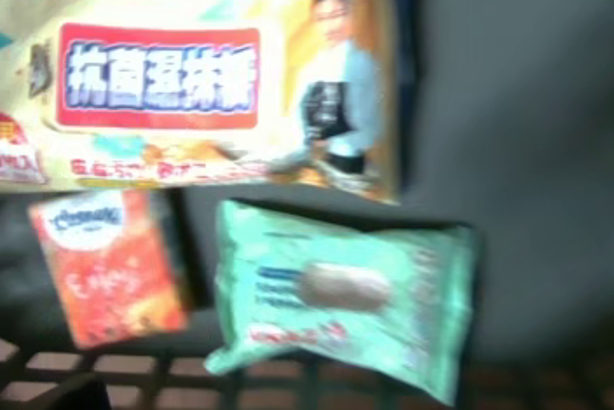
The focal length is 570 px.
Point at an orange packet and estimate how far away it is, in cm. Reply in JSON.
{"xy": [112, 257], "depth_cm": 25.7}
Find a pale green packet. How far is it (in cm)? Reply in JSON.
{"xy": [335, 292], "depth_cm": 25.8}
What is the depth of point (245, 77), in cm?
22.9
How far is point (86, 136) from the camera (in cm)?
23.0
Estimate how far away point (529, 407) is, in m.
0.27
